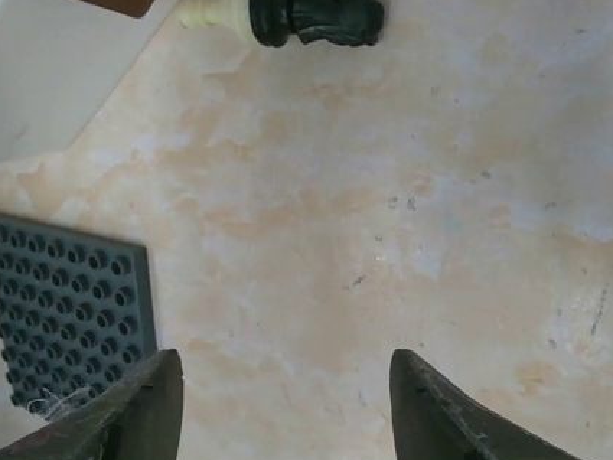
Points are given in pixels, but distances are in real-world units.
The distance separating the spot at (274, 185) and the spot at (121, 374) is roughly 15.0 cm.
Of the two, the spot at (208, 170) and the spot at (361, 160), the farther is the spot at (208, 170).
The estimated depth of the spot at (323, 397) from the camera is 26.6 cm.
Straight-line distance, the spot at (361, 160) to the spot at (323, 397): 10.5 cm.
The distance separating the spot at (208, 170) and the spot at (91, 372) is roughly 15.0 cm.
In camera coordinates, the spot at (91, 372) has a depth of 34.1 cm.
In camera coordinates, the spot at (274, 185) has a depth of 25.0 cm.
The spot at (121, 374) has a depth from the camera of 32.8 cm.
